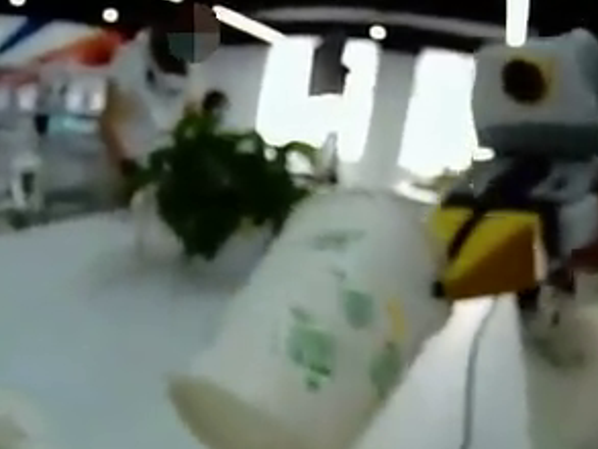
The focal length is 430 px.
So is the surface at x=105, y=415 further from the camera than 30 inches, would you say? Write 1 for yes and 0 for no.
0

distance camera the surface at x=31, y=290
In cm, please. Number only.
64.8

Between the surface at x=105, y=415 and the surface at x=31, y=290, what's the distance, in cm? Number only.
38.8

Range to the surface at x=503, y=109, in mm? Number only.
209

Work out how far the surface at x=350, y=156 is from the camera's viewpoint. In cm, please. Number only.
517.3

